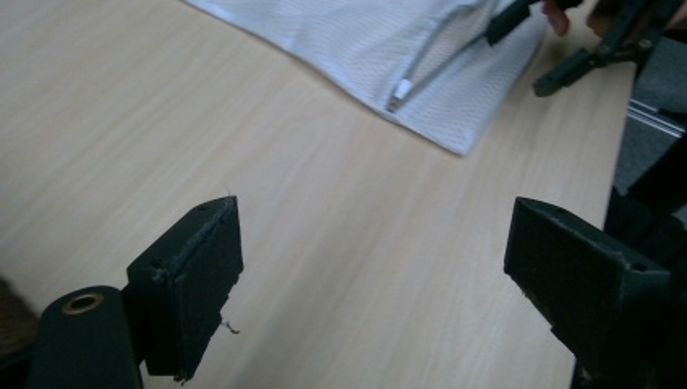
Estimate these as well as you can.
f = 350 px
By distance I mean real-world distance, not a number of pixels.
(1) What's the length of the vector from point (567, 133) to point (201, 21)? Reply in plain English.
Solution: As the crow flies, point (567, 133) to point (201, 21) is 13.8 inches.
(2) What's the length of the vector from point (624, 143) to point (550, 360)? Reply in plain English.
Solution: As the crow flies, point (624, 143) to point (550, 360) is 45.8 inches.
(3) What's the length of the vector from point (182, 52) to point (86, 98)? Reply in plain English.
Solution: As the crow flies, point (182, 52) to point (86, 98) is 3.4 inches.
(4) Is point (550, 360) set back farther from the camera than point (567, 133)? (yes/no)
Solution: No.
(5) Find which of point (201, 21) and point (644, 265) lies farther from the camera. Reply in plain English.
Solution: Looking at point (201, 21) and point (644, 265), the one further back is point (201, 21).
